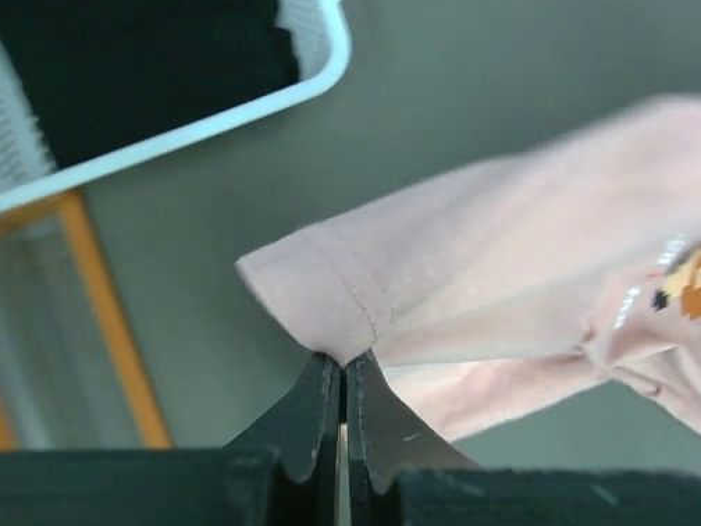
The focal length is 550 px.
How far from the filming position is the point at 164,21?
495 millimetres

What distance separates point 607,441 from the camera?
0.488 metres

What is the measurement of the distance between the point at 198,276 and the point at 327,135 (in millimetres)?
180

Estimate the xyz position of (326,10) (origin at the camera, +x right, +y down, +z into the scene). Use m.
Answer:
(-0.019, -0.190, 0.416)

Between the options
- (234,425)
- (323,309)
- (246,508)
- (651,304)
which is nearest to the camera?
(246,508)

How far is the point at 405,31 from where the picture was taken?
517 mm

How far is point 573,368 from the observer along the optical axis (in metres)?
0.484

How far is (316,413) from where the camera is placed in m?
0.092

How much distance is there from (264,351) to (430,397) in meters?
0.158

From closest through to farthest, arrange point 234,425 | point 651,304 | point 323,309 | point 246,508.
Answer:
point 246,508, point 323,309, point 651,304, point 234,425

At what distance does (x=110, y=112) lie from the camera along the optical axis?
1.641ft

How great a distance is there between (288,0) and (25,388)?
0.441 m

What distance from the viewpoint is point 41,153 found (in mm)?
516

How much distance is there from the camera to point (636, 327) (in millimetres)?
467

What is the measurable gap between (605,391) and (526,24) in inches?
13.63

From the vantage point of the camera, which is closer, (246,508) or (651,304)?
(246,508)

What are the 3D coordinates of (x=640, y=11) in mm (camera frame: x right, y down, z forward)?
(267, -231, 511)

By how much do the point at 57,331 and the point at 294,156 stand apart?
0.282 m

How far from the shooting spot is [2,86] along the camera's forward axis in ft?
1.679

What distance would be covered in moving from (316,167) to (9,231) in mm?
304

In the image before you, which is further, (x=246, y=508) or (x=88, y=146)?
(x=88, y=146)

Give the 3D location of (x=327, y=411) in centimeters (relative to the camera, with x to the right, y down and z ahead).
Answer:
(-0.4, 2.6, 9.4)

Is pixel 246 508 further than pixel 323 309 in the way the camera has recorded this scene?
No
